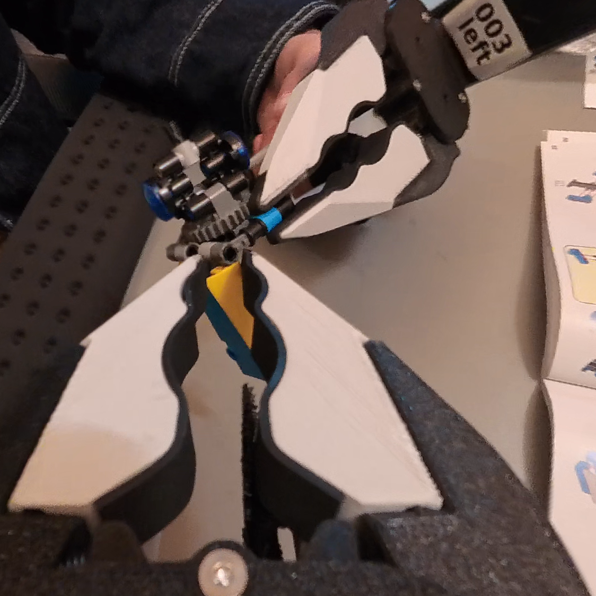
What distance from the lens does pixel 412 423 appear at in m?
0.080

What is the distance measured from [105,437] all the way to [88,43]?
397 mm

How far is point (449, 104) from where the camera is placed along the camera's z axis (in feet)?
0.756

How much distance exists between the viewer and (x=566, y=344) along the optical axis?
0.249 m

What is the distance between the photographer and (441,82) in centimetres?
22.8

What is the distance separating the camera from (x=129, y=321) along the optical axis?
0.313 feet

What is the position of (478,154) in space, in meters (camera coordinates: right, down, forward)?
(0.124, -0.102, 0.333)

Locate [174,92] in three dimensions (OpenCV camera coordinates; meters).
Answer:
(-0.100, -0.162, 0.326)

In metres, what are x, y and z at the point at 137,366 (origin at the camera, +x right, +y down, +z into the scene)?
(-0.034, 0.014, 0.084)

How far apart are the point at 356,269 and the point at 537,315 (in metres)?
0.106

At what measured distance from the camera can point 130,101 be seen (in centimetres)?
34.8

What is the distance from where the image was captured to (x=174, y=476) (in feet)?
0.225

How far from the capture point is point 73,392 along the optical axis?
0.076 metres

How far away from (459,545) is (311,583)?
23mm

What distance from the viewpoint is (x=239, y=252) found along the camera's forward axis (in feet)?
0.471
